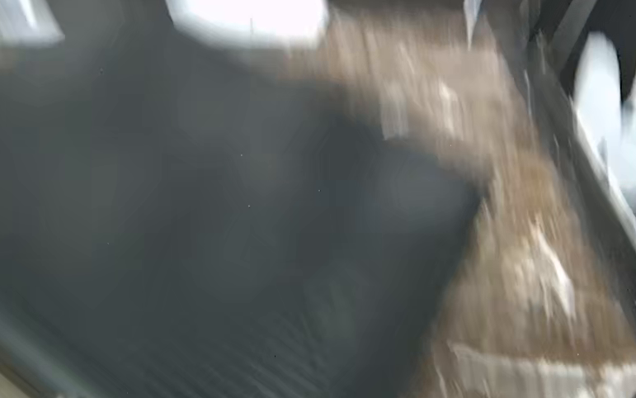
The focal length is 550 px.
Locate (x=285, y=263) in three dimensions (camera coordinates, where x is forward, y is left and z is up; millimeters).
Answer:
(244, 13, -24)

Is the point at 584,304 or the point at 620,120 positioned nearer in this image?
the point at 584,304

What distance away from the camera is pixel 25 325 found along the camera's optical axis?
220 millimetres

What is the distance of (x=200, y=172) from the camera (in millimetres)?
263

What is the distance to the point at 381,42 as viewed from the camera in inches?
16.33

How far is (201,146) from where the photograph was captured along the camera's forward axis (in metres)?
0.271

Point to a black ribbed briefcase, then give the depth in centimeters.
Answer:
[181, 216], 25.0 centimeters

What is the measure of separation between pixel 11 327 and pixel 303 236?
11.4cm

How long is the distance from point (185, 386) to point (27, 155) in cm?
12.3

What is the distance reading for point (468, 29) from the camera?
43.3 centimetres

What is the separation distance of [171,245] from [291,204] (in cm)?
5.5

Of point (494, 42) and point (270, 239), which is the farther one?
point (494, 42)

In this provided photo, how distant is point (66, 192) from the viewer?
250 mm

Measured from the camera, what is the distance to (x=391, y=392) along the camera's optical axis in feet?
0.732

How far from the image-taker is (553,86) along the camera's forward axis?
0.423 metres

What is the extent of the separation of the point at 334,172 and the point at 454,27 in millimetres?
222

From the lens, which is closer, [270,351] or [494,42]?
[270,351]

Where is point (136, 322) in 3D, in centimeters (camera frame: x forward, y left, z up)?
(22.5, 6.8, -4.1)
